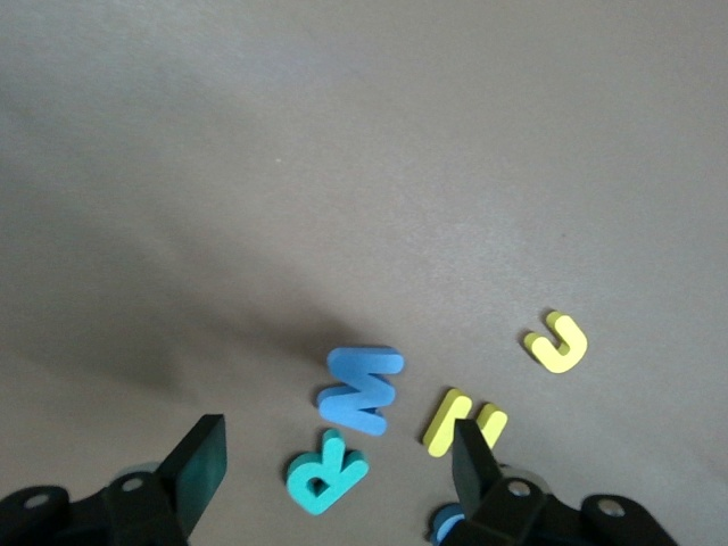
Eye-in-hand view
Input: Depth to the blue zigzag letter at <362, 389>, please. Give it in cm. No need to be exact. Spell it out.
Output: nineteen centimetres
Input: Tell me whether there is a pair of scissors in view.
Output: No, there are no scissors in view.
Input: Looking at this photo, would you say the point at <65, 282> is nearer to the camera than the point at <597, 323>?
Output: yes
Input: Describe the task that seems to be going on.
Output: Picking up toy letters
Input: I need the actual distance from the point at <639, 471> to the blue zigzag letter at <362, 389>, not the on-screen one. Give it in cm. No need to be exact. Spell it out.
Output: sixteen centimetres
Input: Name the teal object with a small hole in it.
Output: A foam-like letter R
